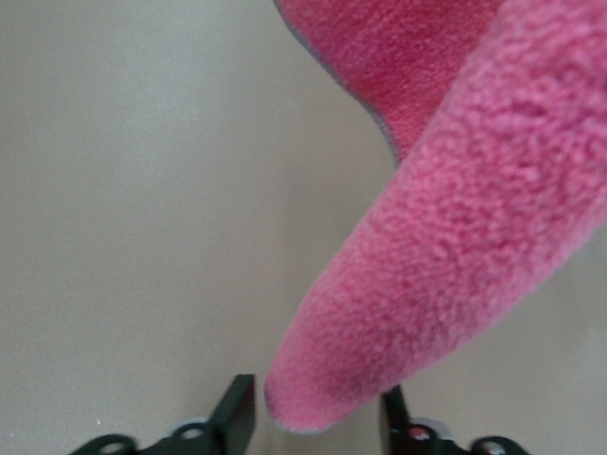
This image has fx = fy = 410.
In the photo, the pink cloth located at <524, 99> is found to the right of the gripper.
